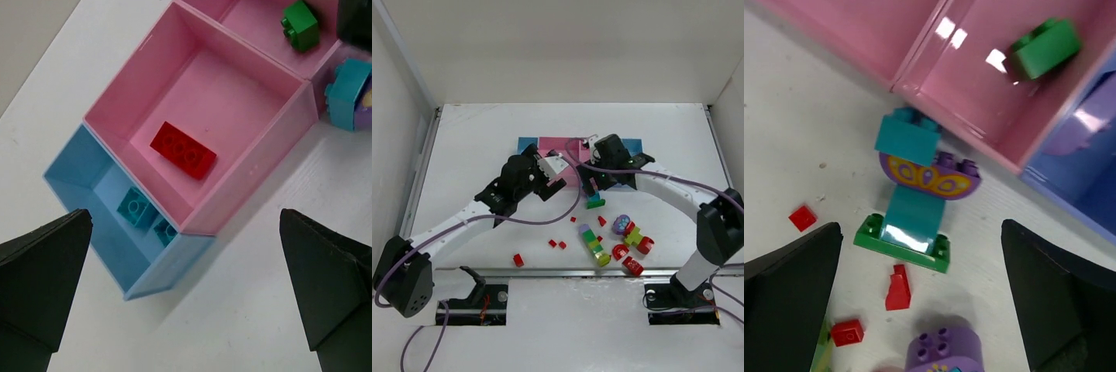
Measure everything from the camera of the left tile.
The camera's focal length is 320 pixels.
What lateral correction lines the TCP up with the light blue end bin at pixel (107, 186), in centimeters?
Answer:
Roughly 9.8 centimeters to the left for the light blue end bin at pixel (107, 186).
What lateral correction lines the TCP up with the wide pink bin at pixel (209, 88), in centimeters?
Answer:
Roughly 2.2 centimeters to the right for the wide pink bin at pixel (209, 88).
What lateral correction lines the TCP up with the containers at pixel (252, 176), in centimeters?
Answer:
Roughly 5.5 centimeters to the right for the containers at pixel (252, 176).
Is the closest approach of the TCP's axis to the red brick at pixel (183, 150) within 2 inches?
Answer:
no
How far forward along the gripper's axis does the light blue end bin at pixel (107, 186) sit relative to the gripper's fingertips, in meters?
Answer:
Approximately 0.155 meters.
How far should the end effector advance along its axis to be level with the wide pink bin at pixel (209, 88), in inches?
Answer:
8.5 inches along the approach axis.
